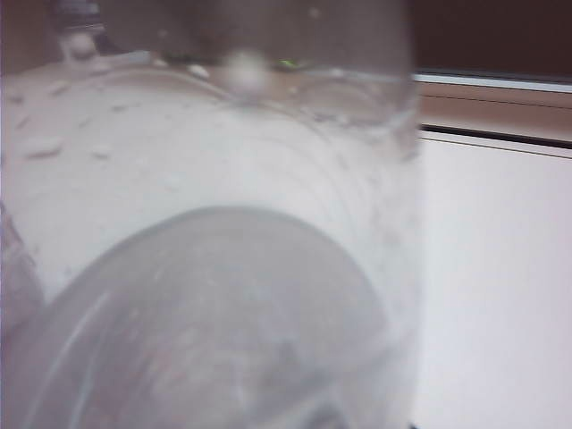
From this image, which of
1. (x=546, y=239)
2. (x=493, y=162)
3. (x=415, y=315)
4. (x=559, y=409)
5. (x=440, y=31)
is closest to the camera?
(x=559, y=409)

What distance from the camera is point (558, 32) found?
1.378ft

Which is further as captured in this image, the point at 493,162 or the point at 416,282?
the point at 493,162

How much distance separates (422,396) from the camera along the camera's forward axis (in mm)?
184

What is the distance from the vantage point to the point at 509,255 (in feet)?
0.831

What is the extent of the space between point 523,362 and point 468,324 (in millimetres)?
29

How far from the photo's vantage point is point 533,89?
1.542 ft

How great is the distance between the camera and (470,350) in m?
0.201

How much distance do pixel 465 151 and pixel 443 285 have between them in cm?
17.4

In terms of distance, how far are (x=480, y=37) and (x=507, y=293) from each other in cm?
34.4

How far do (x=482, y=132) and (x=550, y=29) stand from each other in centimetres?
14.4

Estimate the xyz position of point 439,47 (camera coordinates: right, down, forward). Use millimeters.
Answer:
(175, -196, 484)

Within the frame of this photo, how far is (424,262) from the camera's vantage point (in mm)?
254

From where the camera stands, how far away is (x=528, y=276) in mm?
238

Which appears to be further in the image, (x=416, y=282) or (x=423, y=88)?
(x=423, y=88)

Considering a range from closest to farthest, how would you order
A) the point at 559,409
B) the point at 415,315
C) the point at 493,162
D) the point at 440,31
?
1. the point at 559,409
2. the point at 415,315
3. the point at 493,162
4. the point at 440,31

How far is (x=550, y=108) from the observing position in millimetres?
423

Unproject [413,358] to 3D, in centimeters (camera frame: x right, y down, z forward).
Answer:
(6.0, 7.2, 20.1)

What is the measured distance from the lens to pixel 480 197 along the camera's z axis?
305mm

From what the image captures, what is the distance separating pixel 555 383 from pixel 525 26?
39.0cm

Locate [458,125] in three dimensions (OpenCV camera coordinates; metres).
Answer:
(0.168, -0.088, 0.410)

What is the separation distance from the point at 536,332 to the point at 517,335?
10 millimetres

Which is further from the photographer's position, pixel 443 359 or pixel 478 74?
pixel 478 74
